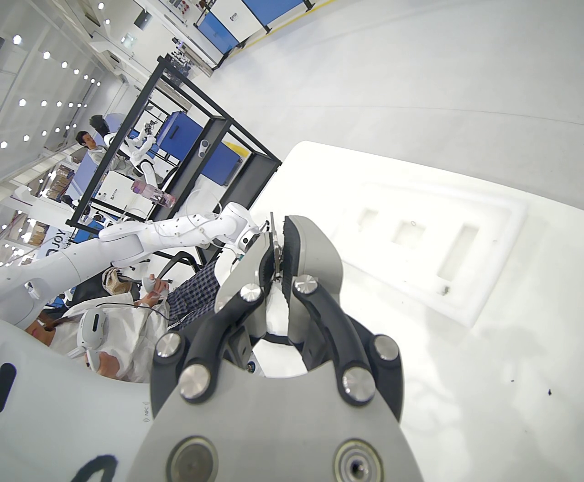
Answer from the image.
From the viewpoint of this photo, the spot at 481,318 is 30.8cm away.
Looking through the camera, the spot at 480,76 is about 102.7cm away.
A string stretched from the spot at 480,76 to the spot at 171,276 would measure 310.3cm.
